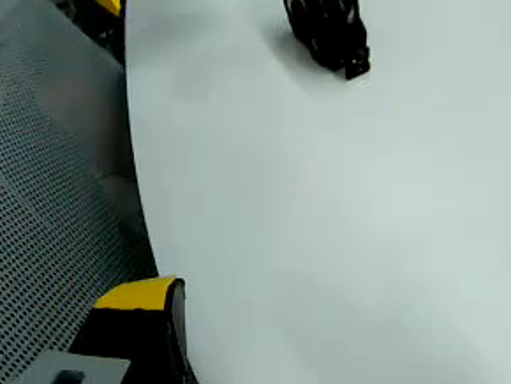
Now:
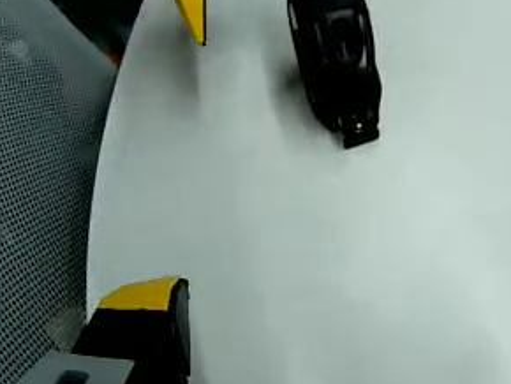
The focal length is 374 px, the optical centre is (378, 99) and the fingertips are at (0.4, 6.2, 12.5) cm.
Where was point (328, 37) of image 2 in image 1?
out of view
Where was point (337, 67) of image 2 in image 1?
[333, 19]
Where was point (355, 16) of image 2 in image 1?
out of view
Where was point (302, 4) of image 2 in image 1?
out of view
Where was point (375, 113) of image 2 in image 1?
[365, 51]
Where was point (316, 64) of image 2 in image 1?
[314, 19]
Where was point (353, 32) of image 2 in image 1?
out of view
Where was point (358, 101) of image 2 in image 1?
[350, 44]
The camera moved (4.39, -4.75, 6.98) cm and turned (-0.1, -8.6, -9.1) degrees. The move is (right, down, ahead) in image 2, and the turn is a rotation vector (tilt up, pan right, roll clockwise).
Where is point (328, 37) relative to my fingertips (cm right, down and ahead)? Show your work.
Same point in image 1: out of view, so can't triangulate
Estimated depth ≈ 21.5 cm
Right of the camera = (x - centre x) · depth / focal length = (328 - 378) · 21.5 / 374 = -2.9 cm
Down from the camera = (y - centre y) · depth / focal length = (37 - 99) · 21.5 / 374 = -3.6 cm
From the fingertips = (right, down, depth) - fingertips = (-2.9, -3.6, 21.5) - (0.4, 6.2, 12.5) = (-3.3, -9.8, 9.0) cm
Would the fingertips close on that exact spot? no
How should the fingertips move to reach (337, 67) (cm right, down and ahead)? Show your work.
Same point in image 1: (333, 19)
Lens distortion: small
Without the rotation = (333, 19) rotated by (0.1, 8.6, 9.1) degrees = (402, 17)
Shift in x = 402 - 337 = 65 px
Pixels from centre = 402 - 378 = 24 px
Depth = (focal length · move right - pixels from centre · move ahead) / shift = (374 · 4.39 - 24 · 6.98) / 65 = (1641.86 - 167.52) / 65 = 1474.34 / 65 = 22.7 cm
Right of the camera = (x - centre x) · depth / focal length = (337 - 378) · 22.7 / 374 = -2.5 cm
Down from the camera = (y - centre y) · depth / focal length = (67 - 99) · 22.7 / 374 = -1.9 cm
From the fingertips = (right, down, depth) - fingertips = (-2.5, -1.9, 22.7) - (0.4, 6.2, 12.5) = (-2.9, -8.1, 10.2) cm
Would the fingertips close on that exact spot? no
